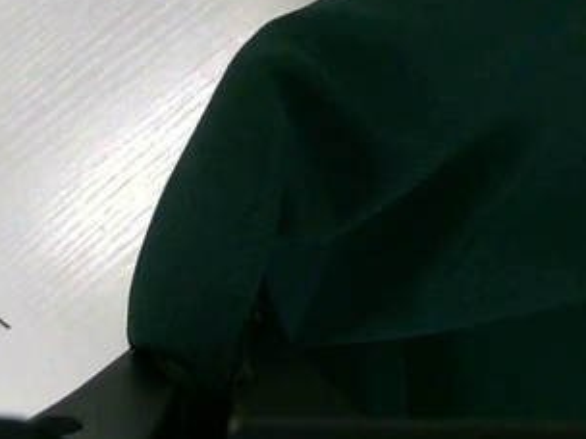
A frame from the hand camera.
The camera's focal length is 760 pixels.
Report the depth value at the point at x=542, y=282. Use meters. Depth: 0.246 meters.
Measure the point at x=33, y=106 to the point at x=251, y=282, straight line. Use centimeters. Close to 20.2 centimeters.
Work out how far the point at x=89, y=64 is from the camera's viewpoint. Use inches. The depth is 11.3 inches.
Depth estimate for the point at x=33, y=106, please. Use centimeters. It's 29.2 centimeters away.
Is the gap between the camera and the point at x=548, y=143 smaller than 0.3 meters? Yep
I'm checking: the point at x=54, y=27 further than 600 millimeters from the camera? Nope
